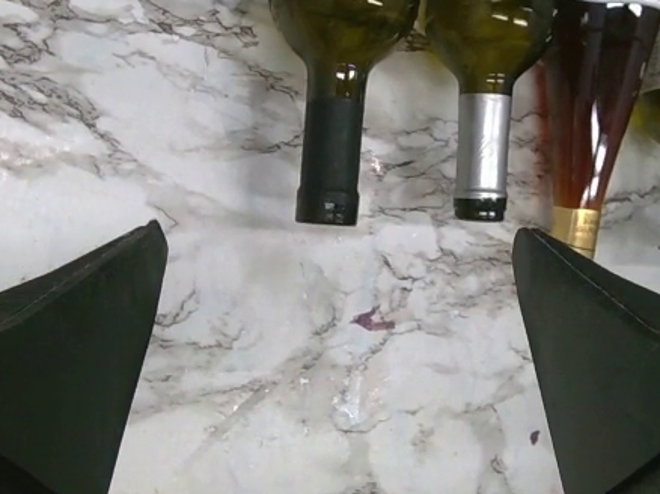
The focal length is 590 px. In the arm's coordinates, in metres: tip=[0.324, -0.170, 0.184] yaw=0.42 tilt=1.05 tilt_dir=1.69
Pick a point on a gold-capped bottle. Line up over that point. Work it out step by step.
Gold-capped bottle: pixel (598, 50)
Where the gripper would land: (199, 236)
Offset right in the image ≈ 0.220 m
Offset up in the image ≈ 0.109 m
Image right, in the arm's axes = (cos(yaw), sin(yaw)) = (cos(0.42), sin(0.42)) = (0.913, 0.408)
Image up, in the arm's axes = (-sin(yaw), cos(yaw)) = (-0.408, 0.913)
Move = offset right * image right + offset up * image up = 0.220 * (0.913, 0.408) + 0.109 * (-0.408, 0.913) = (0.156, 0.189) m
Goal = tip + move = (0.324, -0.170) + (0.156, 0.189) = (0.480, 0.019) m
Distance to move = sqrt(0.156^2 + 0.189^2) = 0.245 m
Lined up before the move (within 0.02 m)? 0.245 >= 0.02, so no
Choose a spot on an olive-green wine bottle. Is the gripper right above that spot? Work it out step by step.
Olive-green wine bottle: pixel (488, 9)
Where the gripper would land: (199, 236)
Offset right in the image ≈ 0.128 m
Offset up in the image ≈ 0.115 m
Image right, in the arm's axes = (cos(yaw), sin(yaw)) = (cos(0.42), sin(0.42)) = (0.913, 0.408)
Image up, in the arm's axes = (-sin(yaw), cos(yaw)) = (-0.408, 0.913)
Move = offset right * image right + offset up * image up = 0.128 * (0.913, 0.408) + 0.115 * (-0.408, 0.913) = (0.070, 0.157) m
Goal = tip + move = (0.324, -0.170) + (0.070, 0.157) = (0.394, -0.013) m
Distance to move = sqrt(0.070^2 + 0.157^2) = 0.172 m
Lined up (within 0.02 m)? 0.172 >= 0.02, so no
